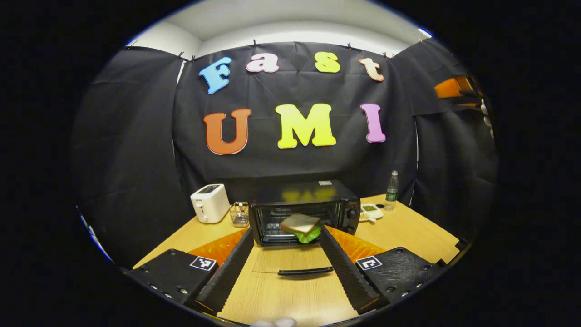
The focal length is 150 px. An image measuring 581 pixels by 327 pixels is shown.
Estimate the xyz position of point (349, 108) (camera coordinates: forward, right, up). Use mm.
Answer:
(795, 390, 425)

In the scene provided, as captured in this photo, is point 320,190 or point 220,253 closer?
point 220,253

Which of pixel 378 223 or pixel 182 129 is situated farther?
pixel 182 129

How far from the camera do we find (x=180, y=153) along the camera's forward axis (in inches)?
30.96

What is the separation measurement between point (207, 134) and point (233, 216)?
1.934 feet

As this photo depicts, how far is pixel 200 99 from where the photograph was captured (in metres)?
0.768

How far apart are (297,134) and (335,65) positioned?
2.354 ft

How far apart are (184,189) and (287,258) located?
2.786 ft

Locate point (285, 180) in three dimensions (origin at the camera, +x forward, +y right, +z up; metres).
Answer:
(0.820, -0.019, -0.090)

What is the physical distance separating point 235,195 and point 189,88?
0.956 metres

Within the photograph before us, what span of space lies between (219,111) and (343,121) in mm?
790

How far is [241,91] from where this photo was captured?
793 mm

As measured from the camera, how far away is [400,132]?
2.666 ft

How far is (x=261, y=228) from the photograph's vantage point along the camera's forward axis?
436 millimetres

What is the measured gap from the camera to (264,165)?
0.815 metres

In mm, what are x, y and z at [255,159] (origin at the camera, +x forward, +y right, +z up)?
(813, -188, 51)

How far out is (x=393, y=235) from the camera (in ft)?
1.247

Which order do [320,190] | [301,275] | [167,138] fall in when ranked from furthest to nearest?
[167,138] → [320,190] → [301,275]

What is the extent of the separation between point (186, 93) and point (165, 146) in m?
0.462

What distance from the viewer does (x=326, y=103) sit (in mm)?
812

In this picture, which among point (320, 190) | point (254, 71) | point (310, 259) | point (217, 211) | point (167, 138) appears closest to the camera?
point (310, 259)

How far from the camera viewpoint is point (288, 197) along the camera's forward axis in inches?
17.35
